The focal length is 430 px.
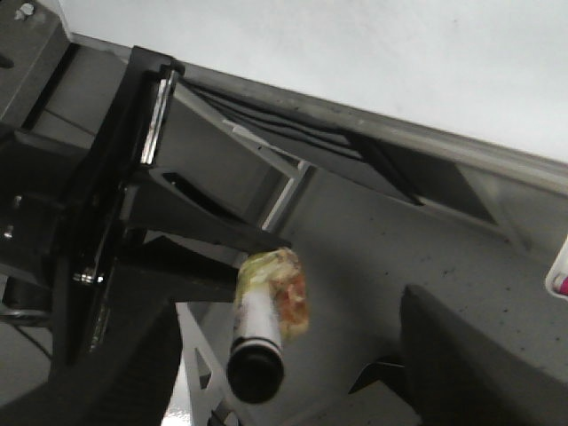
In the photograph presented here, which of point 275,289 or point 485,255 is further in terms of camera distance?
point 485,255

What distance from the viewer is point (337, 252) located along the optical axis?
1.330 meters

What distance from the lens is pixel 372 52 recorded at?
297 millimetres

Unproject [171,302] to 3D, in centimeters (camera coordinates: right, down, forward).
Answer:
(-2.9, 2.4, 10.8)

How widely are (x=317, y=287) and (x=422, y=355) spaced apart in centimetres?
125.8

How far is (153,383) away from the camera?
0.092 m

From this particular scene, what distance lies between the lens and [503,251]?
1.042 metres

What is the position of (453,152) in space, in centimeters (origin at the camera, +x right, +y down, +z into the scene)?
(10.7, -3.3, 28.0)

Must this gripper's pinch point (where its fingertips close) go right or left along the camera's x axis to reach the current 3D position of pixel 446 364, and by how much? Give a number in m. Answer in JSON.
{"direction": "right", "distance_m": 0.029}

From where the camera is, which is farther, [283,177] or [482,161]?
[283,177]

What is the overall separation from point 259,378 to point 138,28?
55.8 centimetres

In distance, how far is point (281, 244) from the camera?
18.0 cm

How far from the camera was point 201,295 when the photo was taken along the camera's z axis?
0.637ft

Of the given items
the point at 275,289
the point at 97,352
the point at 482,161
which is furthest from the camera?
the point at 482,161

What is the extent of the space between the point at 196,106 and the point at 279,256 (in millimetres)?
957

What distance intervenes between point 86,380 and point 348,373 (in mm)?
1210

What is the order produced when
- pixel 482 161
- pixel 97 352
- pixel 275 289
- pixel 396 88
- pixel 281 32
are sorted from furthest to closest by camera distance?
pixel 281 32 → pixel 396 88 → pixel 482 161 → pixel 275 289 → pixel 97 352

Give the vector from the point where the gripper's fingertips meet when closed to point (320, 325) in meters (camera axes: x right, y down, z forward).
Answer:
(0.097, 0.326, 1.165)

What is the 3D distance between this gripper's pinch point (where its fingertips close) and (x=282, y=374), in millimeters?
17

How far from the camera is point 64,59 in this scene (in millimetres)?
902

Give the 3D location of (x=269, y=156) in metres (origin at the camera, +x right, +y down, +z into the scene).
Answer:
(-0.055, -0.142, 1.309)

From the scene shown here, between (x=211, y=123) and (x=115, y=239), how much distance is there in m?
1.017

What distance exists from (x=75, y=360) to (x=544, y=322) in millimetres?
1001

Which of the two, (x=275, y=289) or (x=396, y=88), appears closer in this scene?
(x=275, y=289)

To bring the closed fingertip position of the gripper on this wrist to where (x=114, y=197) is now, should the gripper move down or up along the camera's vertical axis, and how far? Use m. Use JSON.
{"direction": "up", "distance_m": 0.035}

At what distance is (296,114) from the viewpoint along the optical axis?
39.7 cm

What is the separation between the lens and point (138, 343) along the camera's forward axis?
0.281 ft
